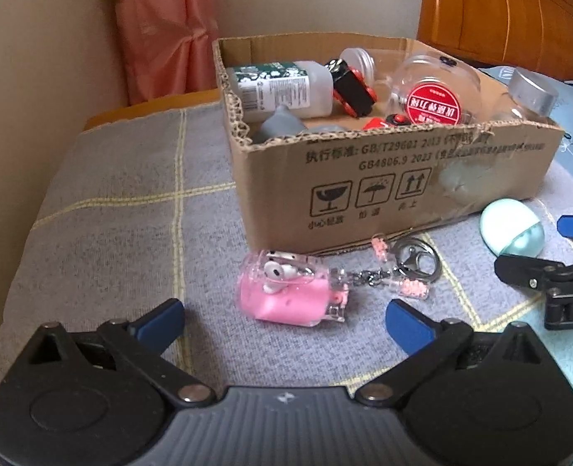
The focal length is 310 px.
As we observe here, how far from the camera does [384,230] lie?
171mm

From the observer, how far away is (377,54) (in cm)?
32.4

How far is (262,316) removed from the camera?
132mm

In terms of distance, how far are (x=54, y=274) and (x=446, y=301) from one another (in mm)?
234

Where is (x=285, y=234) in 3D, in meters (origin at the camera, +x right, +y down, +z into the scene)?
(-0.001, 0.001, 0.149)

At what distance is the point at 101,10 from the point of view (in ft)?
1.37

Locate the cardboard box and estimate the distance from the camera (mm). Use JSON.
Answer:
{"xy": [393, 182], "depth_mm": 145}

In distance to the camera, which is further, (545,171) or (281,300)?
(545,171)

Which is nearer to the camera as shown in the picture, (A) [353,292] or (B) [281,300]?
(B) [281,300]

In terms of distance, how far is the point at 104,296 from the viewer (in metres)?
0.15

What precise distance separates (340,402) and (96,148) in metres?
0.30

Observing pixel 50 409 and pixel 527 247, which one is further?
pixel 527 247

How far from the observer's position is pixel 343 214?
0.15m

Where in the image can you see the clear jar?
(434, 87)

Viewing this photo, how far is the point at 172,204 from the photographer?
200 mm

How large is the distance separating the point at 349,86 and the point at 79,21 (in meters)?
0.47

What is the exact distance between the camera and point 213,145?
0.818ft

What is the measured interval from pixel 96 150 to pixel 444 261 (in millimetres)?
304

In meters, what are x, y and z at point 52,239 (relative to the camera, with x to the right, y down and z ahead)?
(-0.164, 0.005, 0.172)
